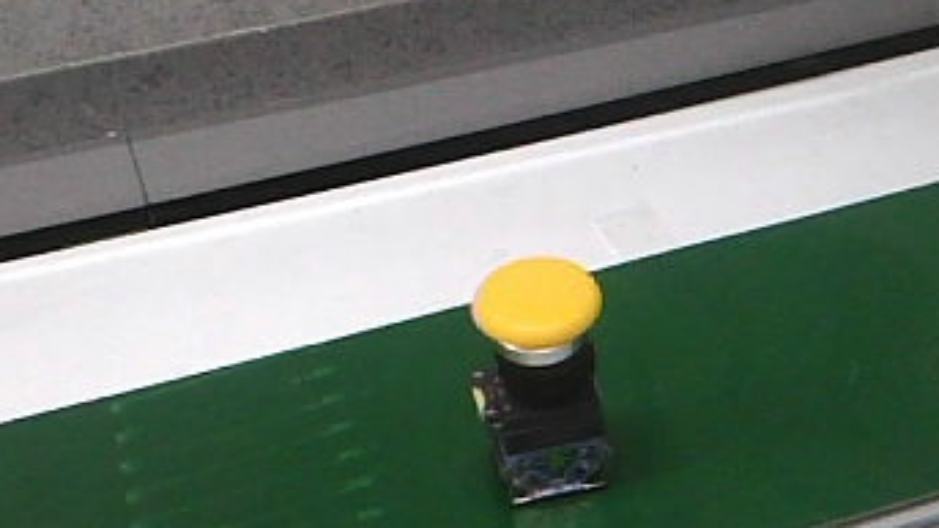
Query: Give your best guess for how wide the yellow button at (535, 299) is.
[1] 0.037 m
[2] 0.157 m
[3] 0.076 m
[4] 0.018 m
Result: 1
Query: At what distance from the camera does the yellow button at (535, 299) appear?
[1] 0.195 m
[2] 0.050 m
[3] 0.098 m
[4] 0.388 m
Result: 4
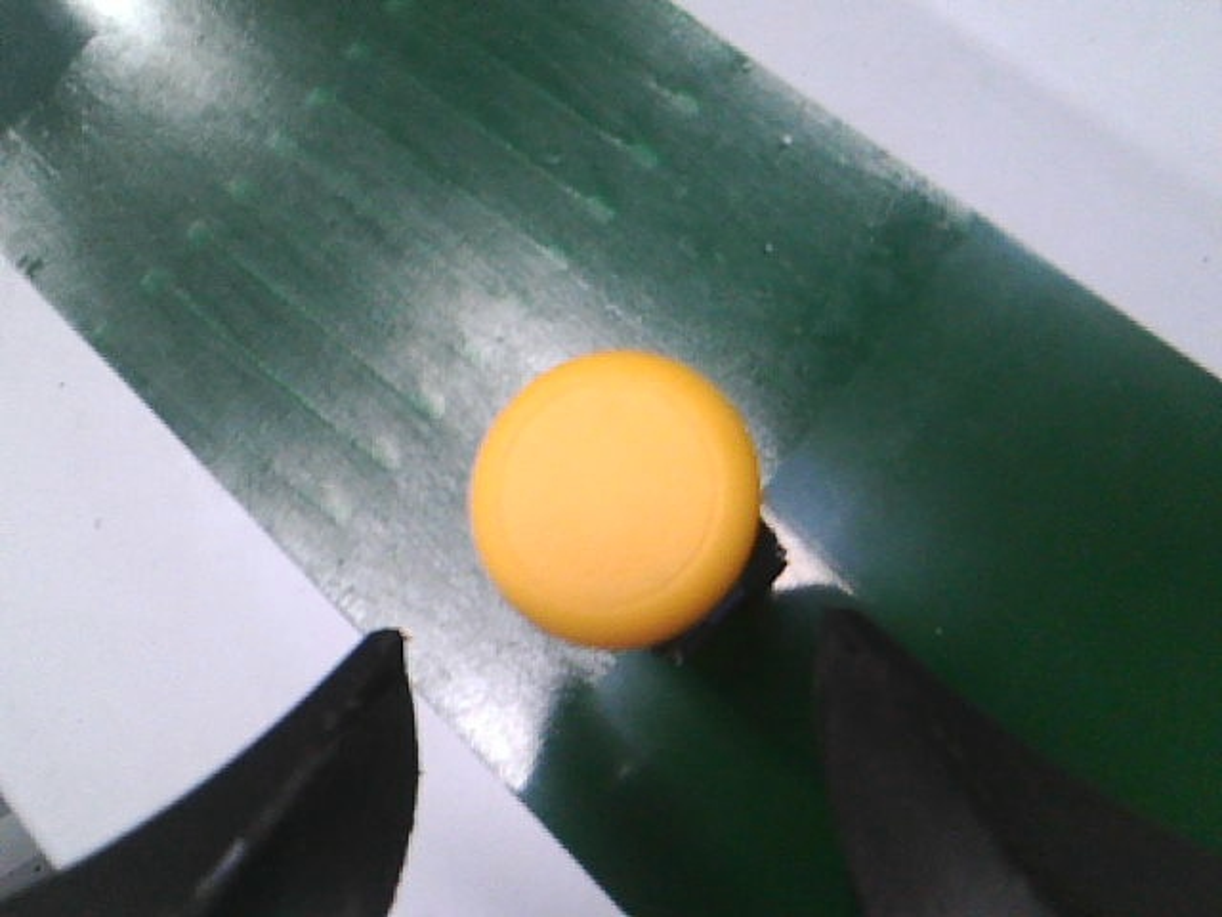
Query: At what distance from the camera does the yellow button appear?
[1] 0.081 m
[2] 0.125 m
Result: 2
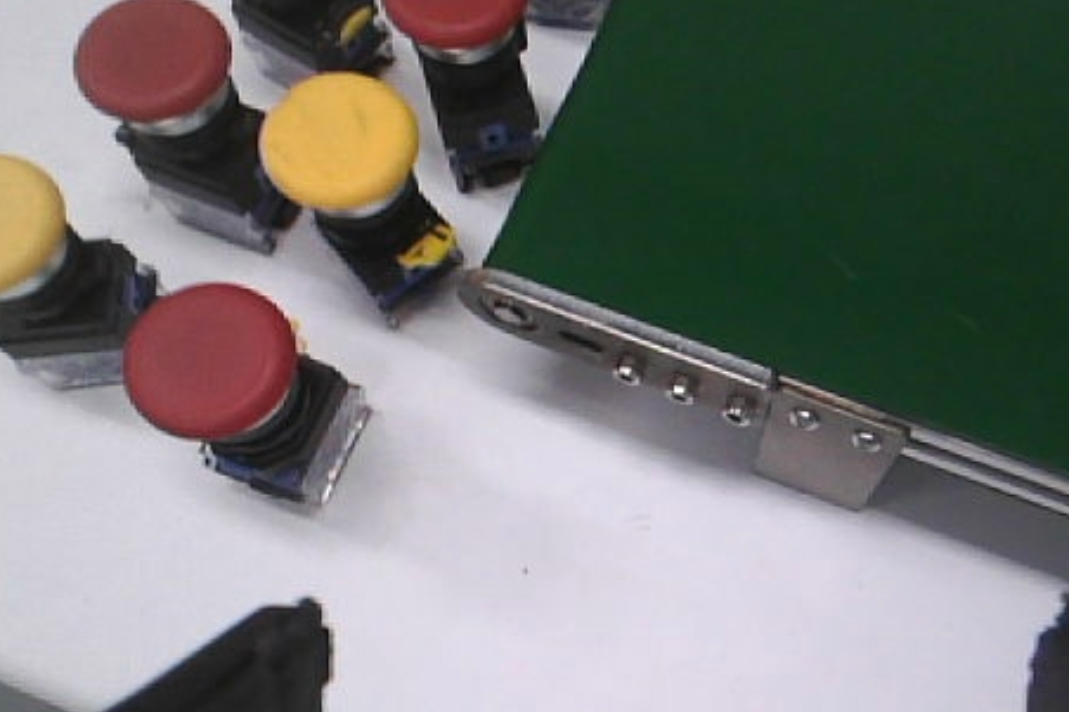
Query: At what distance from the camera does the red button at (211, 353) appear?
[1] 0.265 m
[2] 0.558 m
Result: 1
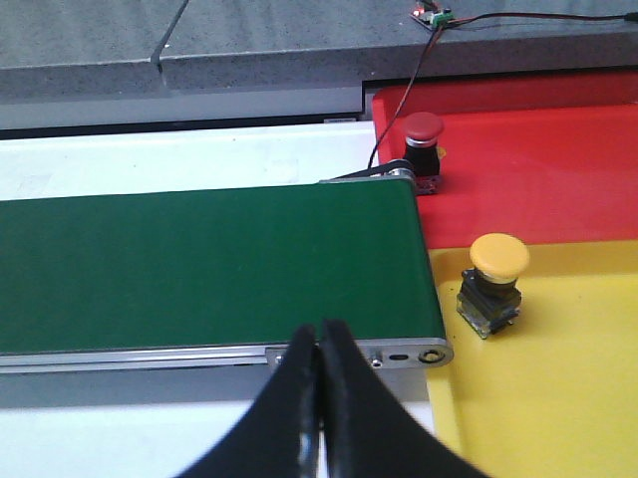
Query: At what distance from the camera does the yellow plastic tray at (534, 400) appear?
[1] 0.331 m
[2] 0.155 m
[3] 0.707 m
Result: 1
